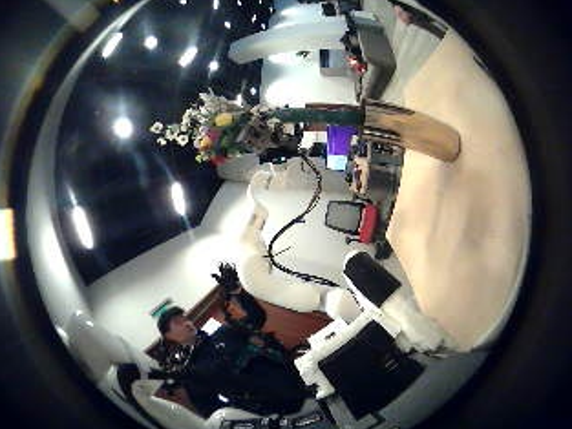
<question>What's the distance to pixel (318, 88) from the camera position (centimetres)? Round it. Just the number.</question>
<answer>288</answer>
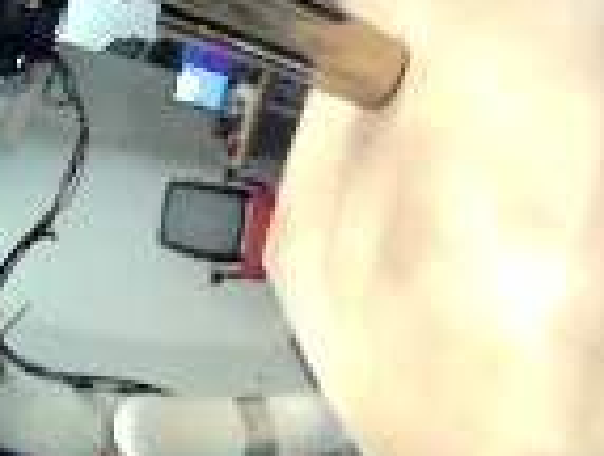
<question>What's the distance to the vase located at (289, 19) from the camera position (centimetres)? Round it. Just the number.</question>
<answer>29</answer>
